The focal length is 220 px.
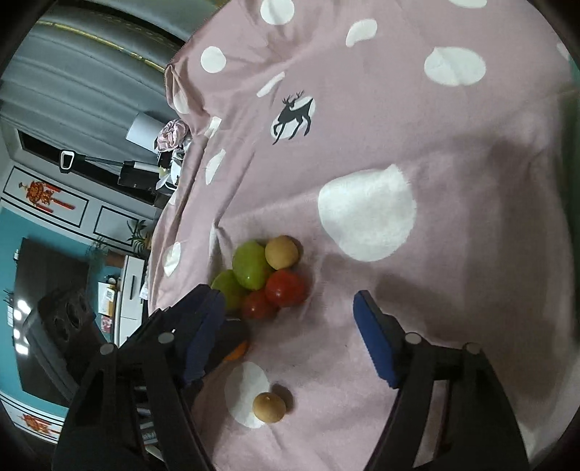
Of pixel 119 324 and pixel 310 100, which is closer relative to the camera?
pixel 310 100

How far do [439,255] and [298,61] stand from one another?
0.394 meters

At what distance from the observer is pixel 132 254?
178.4 centimetres

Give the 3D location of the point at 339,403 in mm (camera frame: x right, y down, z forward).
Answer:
(32, 111, 115)

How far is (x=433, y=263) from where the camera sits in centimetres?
10.4

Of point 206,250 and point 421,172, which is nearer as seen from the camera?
point 421,172

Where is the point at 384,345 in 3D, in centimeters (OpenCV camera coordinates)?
(3.7, 4.3, 7.4)

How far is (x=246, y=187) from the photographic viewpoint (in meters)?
0.241

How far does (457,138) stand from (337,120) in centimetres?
11.6

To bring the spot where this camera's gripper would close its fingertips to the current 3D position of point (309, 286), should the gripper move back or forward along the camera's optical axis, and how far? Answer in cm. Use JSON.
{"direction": "forward", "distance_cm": 3.5}

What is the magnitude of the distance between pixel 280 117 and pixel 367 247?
0.687 feet

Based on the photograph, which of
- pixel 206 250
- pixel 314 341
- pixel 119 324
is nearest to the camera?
pixel 314 341

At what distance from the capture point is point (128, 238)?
183.1cm

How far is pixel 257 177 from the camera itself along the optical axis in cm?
23.4

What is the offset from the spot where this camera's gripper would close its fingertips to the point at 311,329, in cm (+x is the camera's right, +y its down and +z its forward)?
(1.3, 3.1, 2.2)

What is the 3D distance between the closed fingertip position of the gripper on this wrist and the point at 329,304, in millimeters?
33

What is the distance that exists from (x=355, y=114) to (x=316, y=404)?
24.3 centimetres

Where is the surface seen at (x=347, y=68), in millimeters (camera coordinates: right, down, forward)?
(69, -206, 209)

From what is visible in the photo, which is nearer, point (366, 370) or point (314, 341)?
point (366, 370)

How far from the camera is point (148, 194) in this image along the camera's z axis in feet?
6.778

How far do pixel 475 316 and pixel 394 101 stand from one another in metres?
0.175

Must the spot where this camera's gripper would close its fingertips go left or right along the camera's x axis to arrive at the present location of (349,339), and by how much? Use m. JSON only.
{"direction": "right", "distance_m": 0.036}

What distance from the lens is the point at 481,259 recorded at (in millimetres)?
80

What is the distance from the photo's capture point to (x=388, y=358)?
0.227 ft

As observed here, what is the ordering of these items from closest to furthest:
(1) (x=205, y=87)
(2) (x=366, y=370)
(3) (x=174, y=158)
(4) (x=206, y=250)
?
(2) (x=366, y=370) < (4) (x=206, y=250) < (1) (x=205, y=87) < (3) (x=174, y=158)

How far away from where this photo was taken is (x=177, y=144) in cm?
57.1

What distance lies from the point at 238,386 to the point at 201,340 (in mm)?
145
